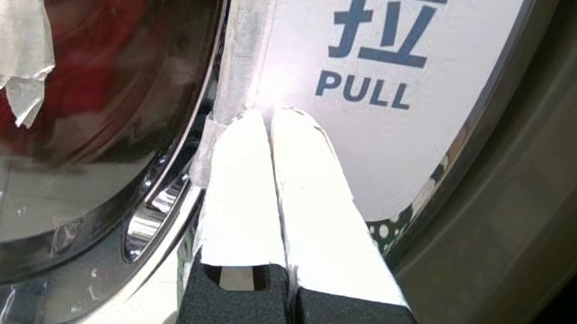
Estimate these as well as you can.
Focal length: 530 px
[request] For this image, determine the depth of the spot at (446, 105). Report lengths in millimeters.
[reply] 148 millimeters.
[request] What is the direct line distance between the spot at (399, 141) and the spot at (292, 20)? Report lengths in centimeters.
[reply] 5.0 centimeters.
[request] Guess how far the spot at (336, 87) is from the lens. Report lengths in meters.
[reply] 0.139 meters.
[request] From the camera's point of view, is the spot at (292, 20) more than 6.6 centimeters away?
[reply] Yes.
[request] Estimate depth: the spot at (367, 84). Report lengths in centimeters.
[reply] 14.0 centimeters.
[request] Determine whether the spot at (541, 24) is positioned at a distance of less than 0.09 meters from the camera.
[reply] No.
